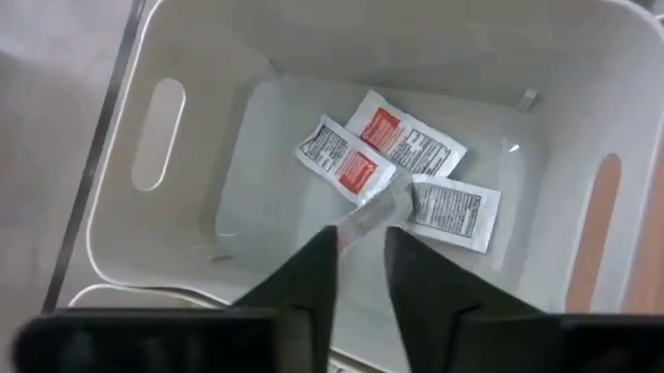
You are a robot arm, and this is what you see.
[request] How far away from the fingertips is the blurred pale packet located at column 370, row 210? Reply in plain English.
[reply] Straight-line range from the fingertips to the blurred pale packet located at column 370, row 210: 50 mm.
